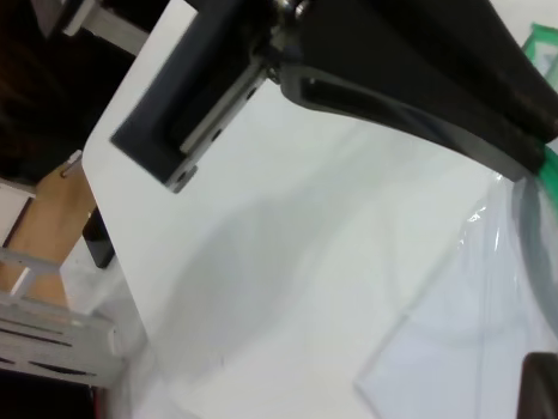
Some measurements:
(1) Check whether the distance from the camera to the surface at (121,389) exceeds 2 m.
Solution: no
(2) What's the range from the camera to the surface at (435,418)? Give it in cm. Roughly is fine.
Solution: 38 cm
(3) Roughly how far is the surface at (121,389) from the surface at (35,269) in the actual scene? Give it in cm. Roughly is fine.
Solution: 56 cm
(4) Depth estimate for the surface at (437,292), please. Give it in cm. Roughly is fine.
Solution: 41 cm
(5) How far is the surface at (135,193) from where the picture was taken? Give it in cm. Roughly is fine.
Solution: 72 cm
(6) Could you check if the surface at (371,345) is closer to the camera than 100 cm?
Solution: yes
